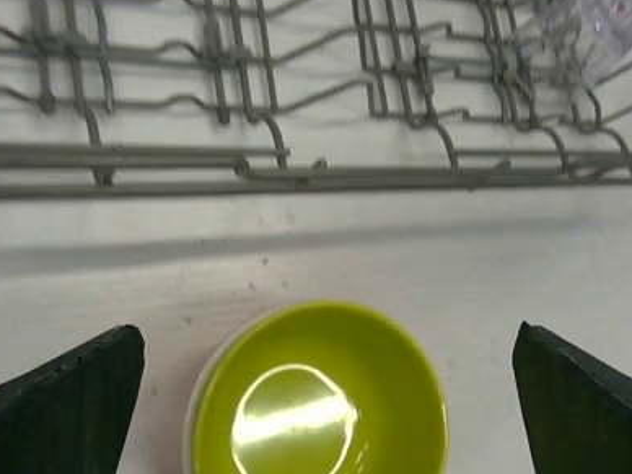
Input: The yellow-green bowl seen at (x=316, y=429) or the dish rack seen at (x=56, y=36): which one is nearer the fingertips?
Output: yellow-green bowl
